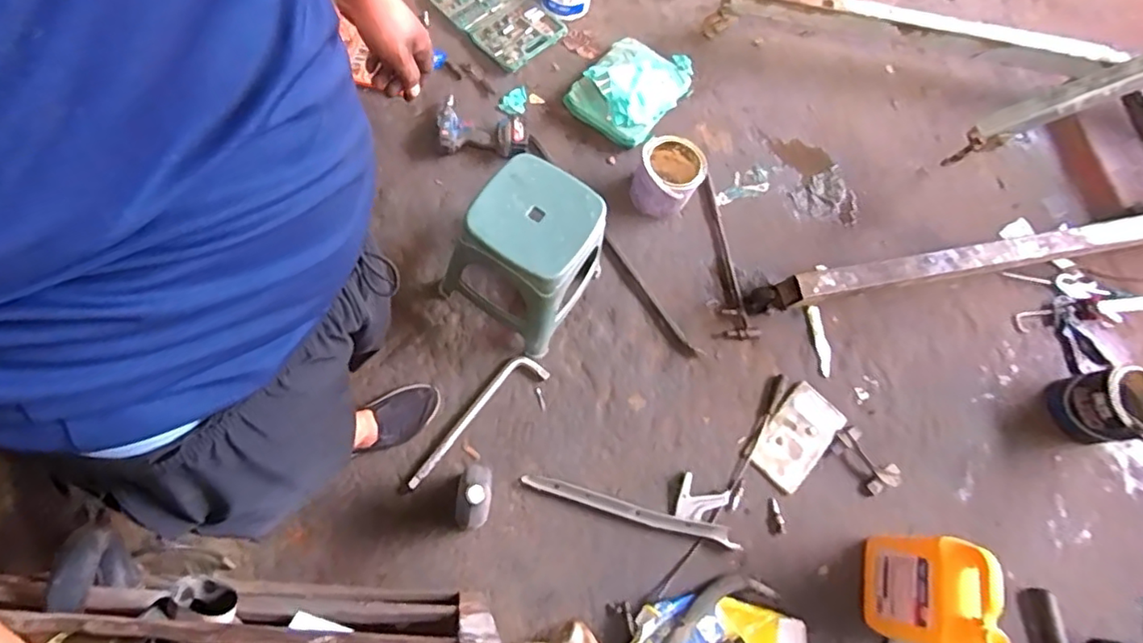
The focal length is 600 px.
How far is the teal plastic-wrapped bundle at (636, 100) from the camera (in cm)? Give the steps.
Endpoints: (686, 55), (608, 140)
Physical size ≈ 33.7 cm
Size in the image = sqrt((686 - 608)^2 + (140 - 55)^2) = 115 px
Depth = focal length * physical size / size in the image = 600 * 33.7 / 115 = 175.8 cm
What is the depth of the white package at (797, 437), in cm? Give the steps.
Endpoints: (824, 397), (765, 477)
Physical size ≈ 22.9 cm
Size in the image = sqrt((824 - 765)^2 + (477 - 397)^2) = 99 px
Depth = focal length * physical size / size in the image = 600 * 22.9 / 99 = 138.8 cm
